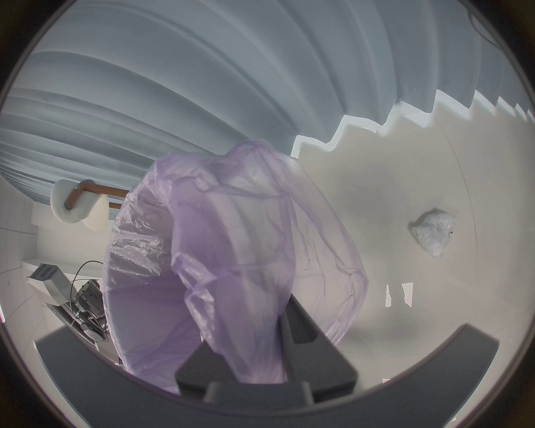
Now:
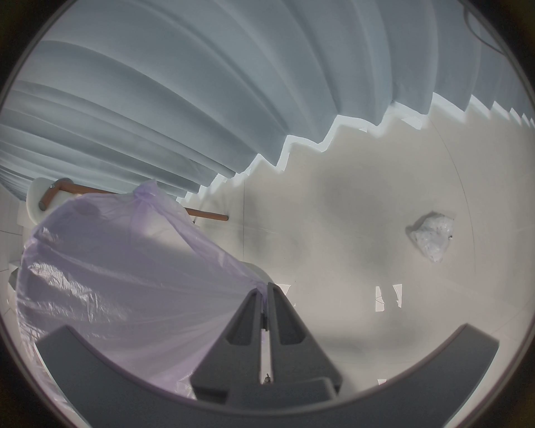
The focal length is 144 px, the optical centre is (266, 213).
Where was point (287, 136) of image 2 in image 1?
[297, 137]
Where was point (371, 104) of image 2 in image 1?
[375, 104]
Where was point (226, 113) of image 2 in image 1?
[239, 119]
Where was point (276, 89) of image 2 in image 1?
[284, 94]
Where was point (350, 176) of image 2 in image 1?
[357, 175]
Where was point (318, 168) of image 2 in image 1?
[326, 167]
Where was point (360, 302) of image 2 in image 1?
[365, 295]
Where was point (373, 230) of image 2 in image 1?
[377, 226]
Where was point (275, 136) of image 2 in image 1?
[285, 137]
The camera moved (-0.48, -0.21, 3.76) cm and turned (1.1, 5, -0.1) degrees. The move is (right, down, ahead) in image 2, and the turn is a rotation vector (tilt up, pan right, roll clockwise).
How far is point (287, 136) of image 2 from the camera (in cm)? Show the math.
Same point in image 1: (297, 137)
Lens distortion: too large to triangulate
Depth ≈ 55.3 cm
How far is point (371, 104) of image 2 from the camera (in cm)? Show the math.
Same point in image 1: (375, 104)
Lens distortion: too large to triangulate
Depth ≈ 28.5 cm
